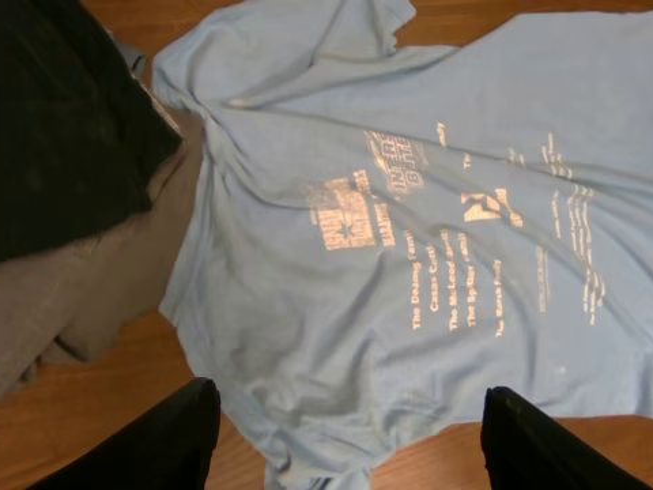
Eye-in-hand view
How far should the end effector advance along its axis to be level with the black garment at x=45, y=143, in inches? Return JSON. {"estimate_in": 7.6}
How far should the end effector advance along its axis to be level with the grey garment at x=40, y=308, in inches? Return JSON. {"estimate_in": 7.2}
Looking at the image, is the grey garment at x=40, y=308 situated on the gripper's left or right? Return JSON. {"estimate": "left"}
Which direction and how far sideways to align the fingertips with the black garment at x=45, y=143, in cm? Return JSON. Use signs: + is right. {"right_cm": -18.6}
